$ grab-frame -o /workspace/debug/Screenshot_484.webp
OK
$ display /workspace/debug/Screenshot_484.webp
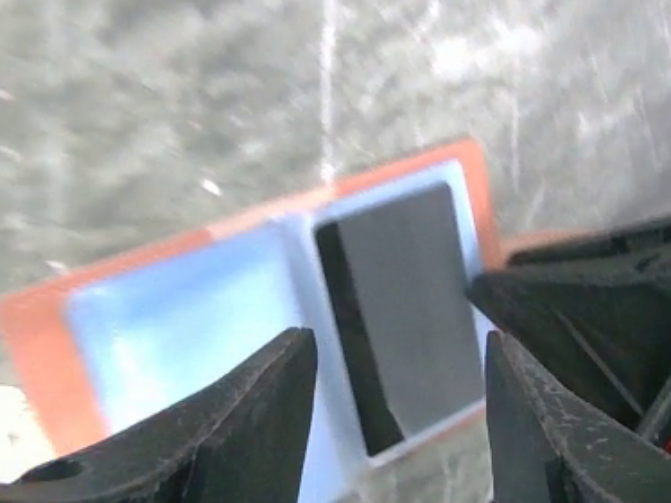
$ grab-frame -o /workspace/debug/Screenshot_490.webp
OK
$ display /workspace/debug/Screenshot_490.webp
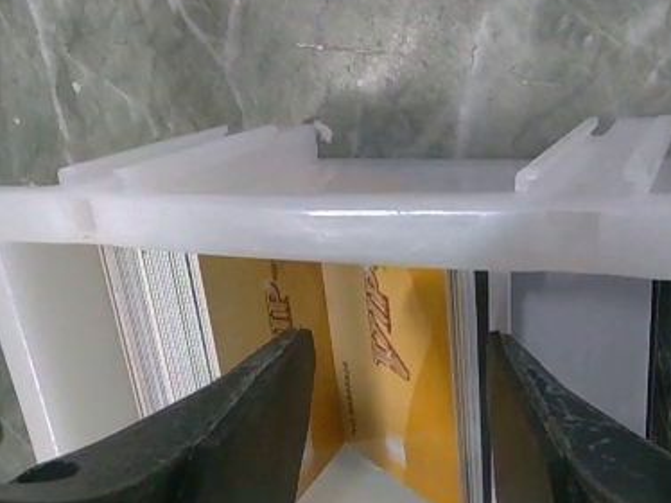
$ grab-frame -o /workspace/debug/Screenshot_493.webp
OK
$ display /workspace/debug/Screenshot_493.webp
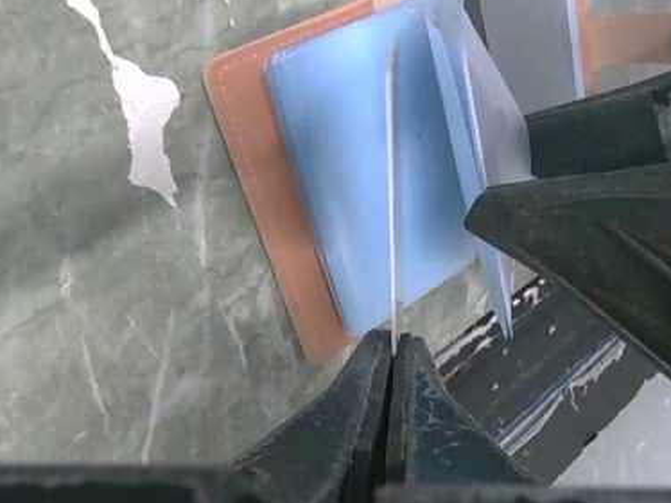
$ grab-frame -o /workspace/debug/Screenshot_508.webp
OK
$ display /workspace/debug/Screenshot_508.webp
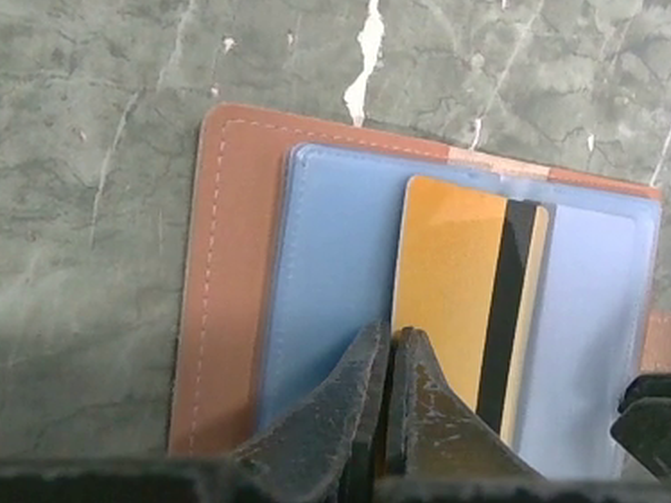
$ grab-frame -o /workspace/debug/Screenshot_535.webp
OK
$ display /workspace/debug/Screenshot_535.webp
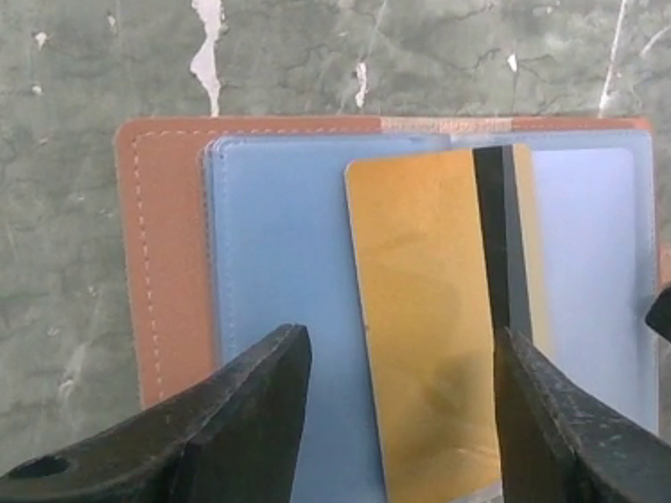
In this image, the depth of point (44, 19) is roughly 139 mm.
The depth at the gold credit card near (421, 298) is 167 mm.
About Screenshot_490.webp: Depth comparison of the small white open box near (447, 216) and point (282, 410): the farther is point (282, 410).
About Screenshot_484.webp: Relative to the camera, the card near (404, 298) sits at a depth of 250 mm.
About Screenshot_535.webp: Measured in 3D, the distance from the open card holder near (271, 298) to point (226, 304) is 10 mm.
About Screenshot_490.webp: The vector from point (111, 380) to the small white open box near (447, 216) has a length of 107 mm.
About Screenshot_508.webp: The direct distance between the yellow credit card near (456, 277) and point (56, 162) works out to 86 mm.
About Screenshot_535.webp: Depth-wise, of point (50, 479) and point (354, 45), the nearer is point (50, 479).
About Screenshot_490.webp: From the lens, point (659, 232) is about 84 mm away.
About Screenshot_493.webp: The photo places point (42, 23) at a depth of 169 mm.
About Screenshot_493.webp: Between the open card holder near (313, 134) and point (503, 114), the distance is 57 mm.
